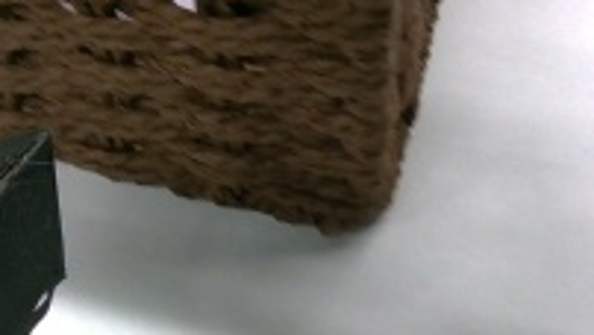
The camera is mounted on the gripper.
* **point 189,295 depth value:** 13.2cm
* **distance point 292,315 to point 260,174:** 2.8cm
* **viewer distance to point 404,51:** 11.2cm
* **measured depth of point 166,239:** 14.0cm
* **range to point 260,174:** 13.0cm
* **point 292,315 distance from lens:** 12.8cm
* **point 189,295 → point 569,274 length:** 7.7cm
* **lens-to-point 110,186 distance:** 14.8cm
